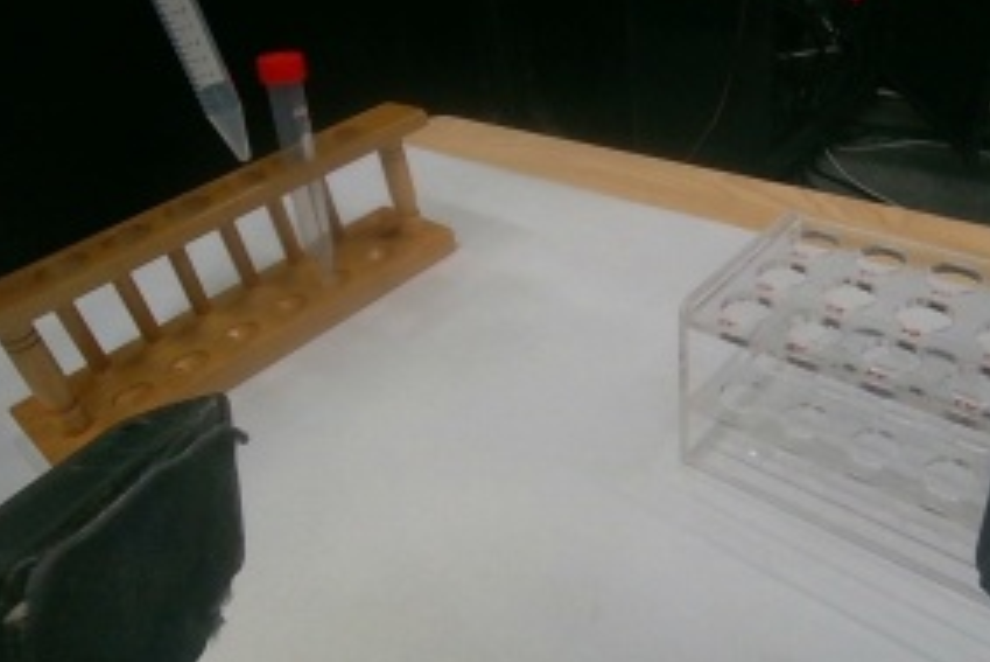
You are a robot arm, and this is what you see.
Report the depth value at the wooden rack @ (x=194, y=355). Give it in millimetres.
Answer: 383 mm
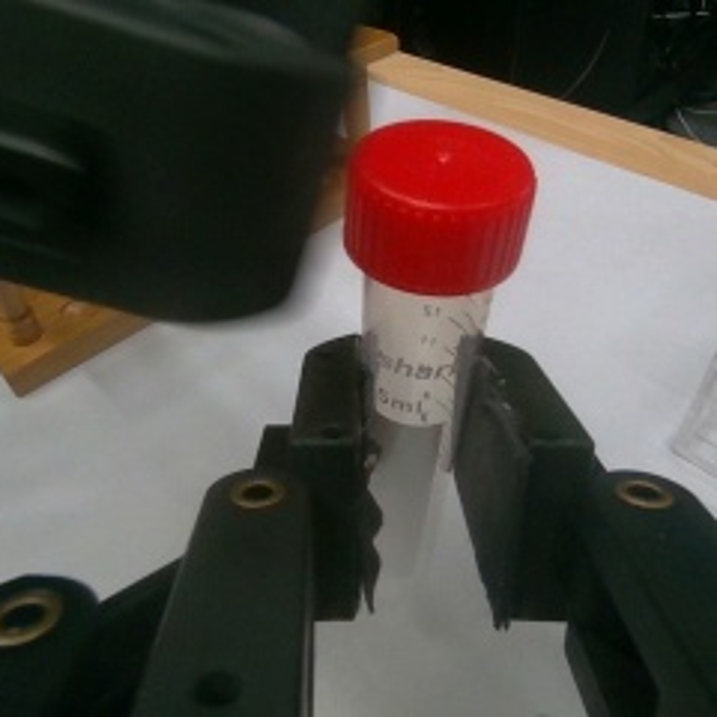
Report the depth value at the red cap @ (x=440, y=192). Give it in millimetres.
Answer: 56 mm
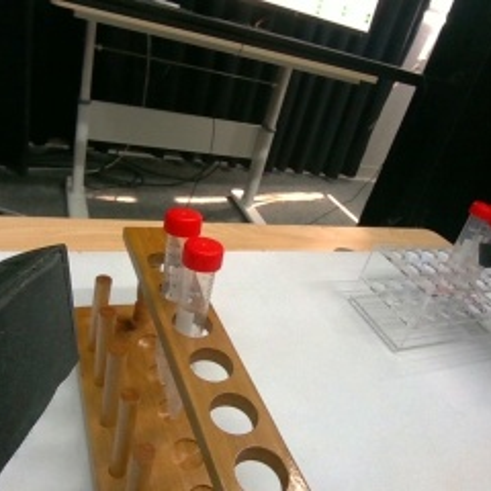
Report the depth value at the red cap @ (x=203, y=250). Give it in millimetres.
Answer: 225 mm
